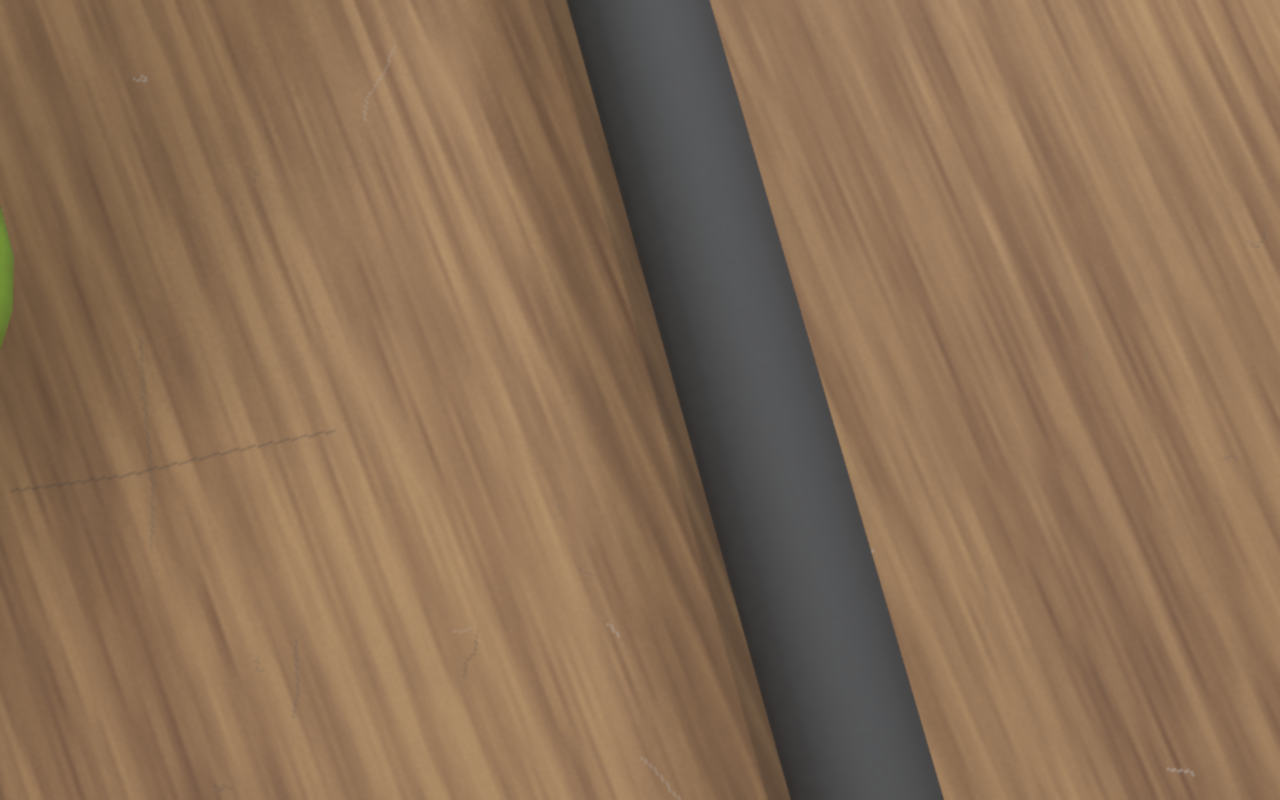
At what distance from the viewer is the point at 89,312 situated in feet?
1.887

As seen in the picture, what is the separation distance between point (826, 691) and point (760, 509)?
0.033 m

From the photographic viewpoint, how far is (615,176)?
583 mm

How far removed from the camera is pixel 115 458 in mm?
568

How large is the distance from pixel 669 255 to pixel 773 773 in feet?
0.300

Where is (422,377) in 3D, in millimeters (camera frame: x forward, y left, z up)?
(573, 39, 4)

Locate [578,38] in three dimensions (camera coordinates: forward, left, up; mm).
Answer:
(576, 11, 65)

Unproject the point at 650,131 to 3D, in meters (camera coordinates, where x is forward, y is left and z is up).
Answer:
(0.560, -0.002, 0.047)

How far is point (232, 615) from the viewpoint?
56.1 centimetres

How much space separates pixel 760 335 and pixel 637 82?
0.051 m

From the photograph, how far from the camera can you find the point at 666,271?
556mm

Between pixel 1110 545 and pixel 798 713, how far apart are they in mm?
70

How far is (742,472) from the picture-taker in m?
0.544

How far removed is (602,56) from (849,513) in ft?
0.306

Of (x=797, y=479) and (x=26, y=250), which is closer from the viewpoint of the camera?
(x=797, y=479)

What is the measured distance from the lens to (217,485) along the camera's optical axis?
567 millimetres

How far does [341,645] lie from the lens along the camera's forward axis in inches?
22.03

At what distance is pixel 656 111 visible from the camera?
22.06 inches
